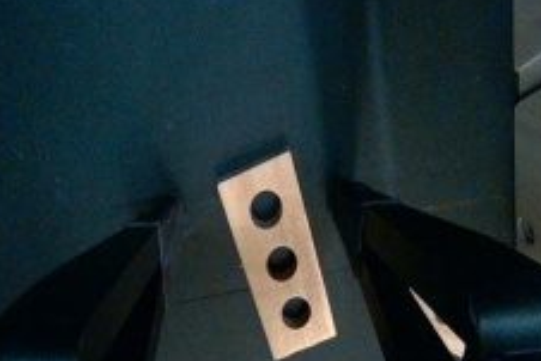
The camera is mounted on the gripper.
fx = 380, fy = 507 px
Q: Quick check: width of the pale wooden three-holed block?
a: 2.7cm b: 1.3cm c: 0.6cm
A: a
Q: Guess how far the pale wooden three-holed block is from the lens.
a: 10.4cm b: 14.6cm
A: b
